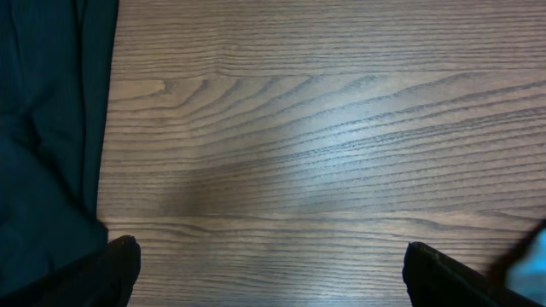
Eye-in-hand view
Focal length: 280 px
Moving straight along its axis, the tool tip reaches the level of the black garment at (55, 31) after 19.1 cm.
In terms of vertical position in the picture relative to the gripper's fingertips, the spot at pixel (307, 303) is further down.
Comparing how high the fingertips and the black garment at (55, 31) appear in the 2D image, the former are lower.
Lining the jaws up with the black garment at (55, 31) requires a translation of 19.0 cm to the left and 6.4 cm up.
